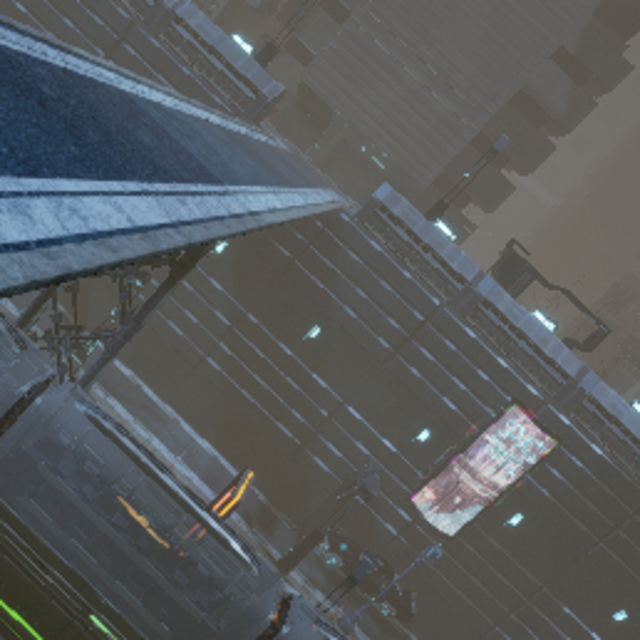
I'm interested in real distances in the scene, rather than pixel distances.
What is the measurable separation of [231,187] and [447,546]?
83.4ft

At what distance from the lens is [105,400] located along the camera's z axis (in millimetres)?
32372

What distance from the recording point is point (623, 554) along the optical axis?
117 feet

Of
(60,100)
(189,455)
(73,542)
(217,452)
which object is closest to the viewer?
(60,100)

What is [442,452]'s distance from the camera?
118 ft

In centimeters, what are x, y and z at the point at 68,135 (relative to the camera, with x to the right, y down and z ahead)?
(-304, -219, 926)

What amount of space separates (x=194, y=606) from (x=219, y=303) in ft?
59.8

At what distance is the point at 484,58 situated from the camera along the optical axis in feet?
143

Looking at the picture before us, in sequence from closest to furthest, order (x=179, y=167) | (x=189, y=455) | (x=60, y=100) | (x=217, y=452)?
(x=60, y=100) → (x=179, y=167) → (x=189, y=455) → (x=217, y=452)

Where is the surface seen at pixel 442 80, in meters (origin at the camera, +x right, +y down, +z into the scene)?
(6.21, -12.64, 44.04)

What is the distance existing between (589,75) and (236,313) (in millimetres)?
25218

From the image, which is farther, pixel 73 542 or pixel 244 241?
pixel 244 241

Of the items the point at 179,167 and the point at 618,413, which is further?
the point at 618,413

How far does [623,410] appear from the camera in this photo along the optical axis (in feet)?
116

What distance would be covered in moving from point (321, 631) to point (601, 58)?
37349 millimetres

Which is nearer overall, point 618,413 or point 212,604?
point 212,604

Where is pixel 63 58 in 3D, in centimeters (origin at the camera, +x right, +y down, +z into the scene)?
(-437, -438, 1311)

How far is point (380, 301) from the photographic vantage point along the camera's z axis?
3488cm

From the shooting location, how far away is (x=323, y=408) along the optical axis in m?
36.1

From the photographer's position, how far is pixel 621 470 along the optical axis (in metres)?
35.2

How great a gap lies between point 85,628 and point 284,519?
17.7 meters

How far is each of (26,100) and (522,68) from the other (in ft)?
127

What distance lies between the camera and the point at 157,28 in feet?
113
